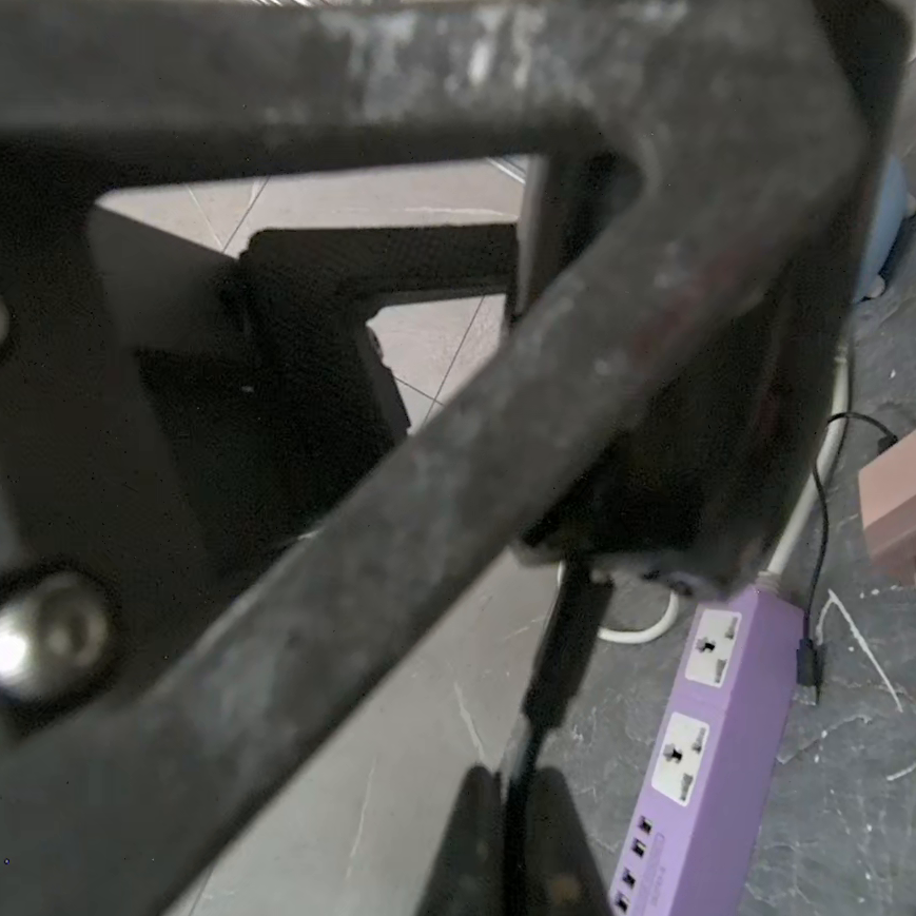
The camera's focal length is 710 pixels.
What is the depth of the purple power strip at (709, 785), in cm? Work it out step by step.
Physical span ≈ 5.5 cm
Edge pixels: (647, 766), (765, 803)
Apparent span = sqrt((765 - 647)^2 + (803 - 766)^2) = 124 px
Distance = focal length * physical span / apparent span = 710 * 5.5 / 124 = 31.5 cm
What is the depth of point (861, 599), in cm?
31.4
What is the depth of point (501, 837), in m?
0.078
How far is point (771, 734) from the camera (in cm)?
31.5
